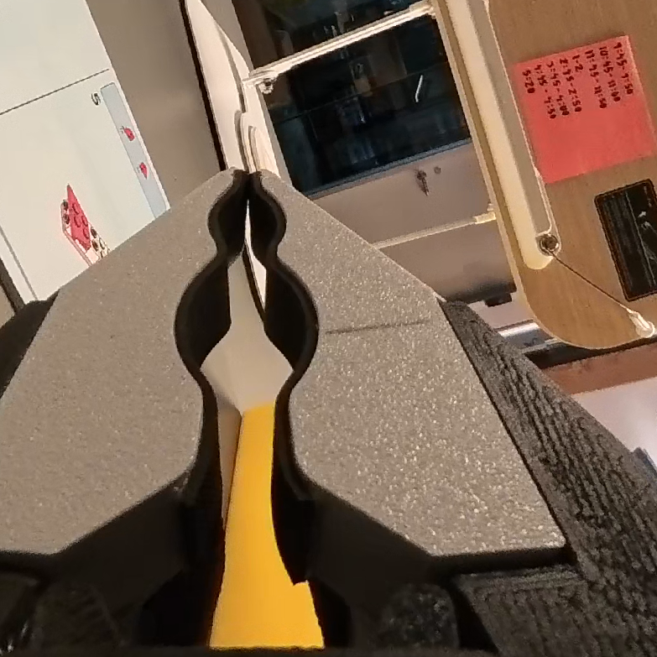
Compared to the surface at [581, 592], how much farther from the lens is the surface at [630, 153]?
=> Roughly 14.6 inches farther from the camera.
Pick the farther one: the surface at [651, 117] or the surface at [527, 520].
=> It's the surface at [651, 117].
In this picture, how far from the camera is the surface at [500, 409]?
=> It's 3.3 inches away.
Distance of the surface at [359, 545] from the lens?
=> Roughly 2.9 inches from the viewpoint.
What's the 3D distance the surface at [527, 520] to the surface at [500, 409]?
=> About 0.6 inches.
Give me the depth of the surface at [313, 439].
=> Looks like 3.1 inches.
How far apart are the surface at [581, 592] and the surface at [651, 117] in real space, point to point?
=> About 17.4 inches.
